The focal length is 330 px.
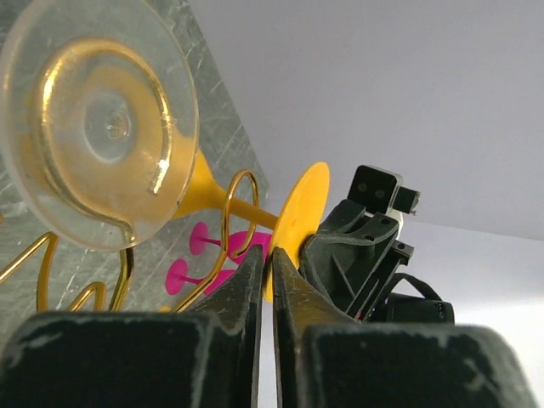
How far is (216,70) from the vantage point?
713 mm

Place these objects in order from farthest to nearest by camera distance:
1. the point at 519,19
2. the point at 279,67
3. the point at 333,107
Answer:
the point at 333,107
the point at 279,67
the point at 519,19

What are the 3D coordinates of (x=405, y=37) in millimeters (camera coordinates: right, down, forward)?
(218, -274, 536)

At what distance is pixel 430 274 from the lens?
954mm

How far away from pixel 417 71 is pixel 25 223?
0.632 metres

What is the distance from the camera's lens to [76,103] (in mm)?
82

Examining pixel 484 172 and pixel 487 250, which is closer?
pixel 484 172

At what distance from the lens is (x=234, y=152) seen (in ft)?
2.801

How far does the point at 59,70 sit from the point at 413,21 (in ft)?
1.870

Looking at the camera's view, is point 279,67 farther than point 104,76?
Yes

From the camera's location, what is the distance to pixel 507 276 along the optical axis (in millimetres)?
910

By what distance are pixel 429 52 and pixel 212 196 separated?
1.719ft

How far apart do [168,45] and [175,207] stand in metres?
0.052

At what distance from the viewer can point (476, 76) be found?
1.827 feet

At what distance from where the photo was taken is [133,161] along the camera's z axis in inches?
4.02

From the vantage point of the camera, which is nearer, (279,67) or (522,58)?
(522,58)

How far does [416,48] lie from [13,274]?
0.652m

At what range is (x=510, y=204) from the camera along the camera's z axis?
0.831 m

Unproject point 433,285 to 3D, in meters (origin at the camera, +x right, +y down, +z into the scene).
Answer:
(0.463, 0.225, 0.941)

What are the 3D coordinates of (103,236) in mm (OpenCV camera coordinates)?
(-46, 8, 91)

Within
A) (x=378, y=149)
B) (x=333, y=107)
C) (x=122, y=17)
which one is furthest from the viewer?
(x=378, y=149)

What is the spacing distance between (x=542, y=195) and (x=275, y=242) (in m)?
0.891

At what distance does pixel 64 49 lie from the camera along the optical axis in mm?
75
